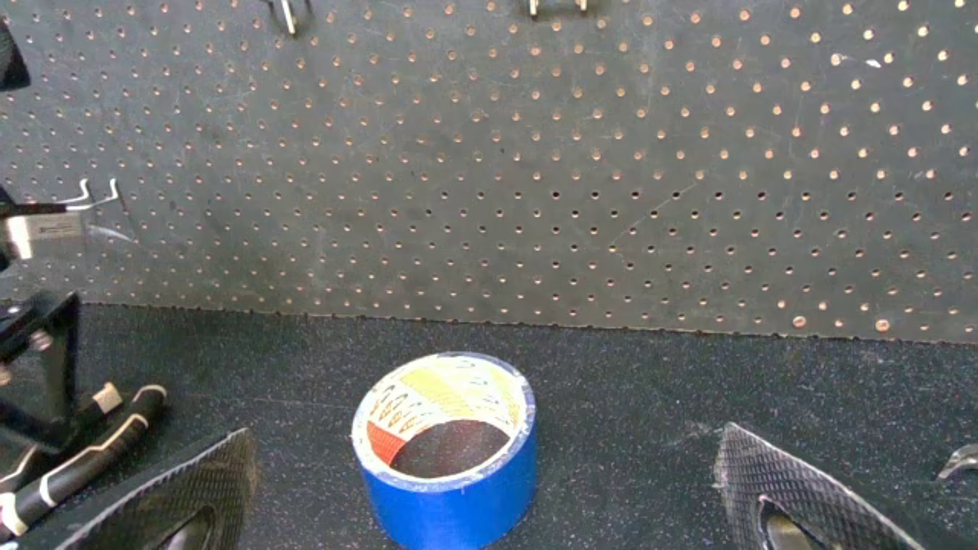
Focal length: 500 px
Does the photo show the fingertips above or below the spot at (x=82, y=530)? above
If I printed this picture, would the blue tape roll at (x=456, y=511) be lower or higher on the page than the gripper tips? lower
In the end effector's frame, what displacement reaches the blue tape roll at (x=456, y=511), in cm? 1.5 cm left; 11.8 cm down; 7.0 cm forward
